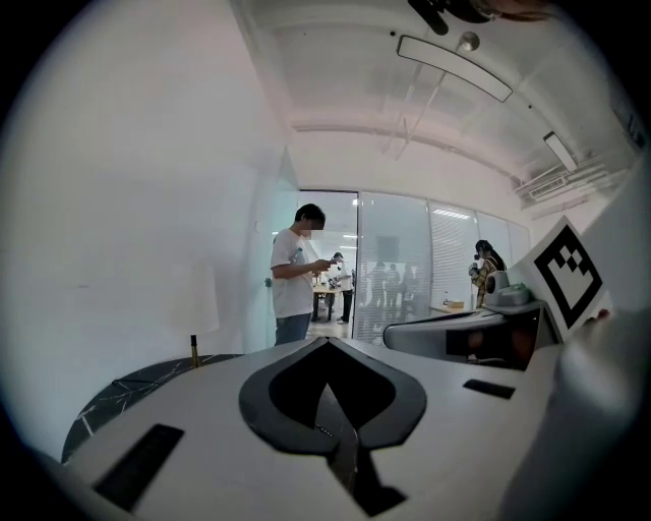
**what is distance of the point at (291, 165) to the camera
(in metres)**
1.603 metres

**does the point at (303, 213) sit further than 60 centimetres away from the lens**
yes

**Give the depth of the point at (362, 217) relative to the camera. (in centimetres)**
204.8 centimetres

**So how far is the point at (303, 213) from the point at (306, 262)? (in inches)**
14.5 inches

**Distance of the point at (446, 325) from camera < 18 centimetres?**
yes

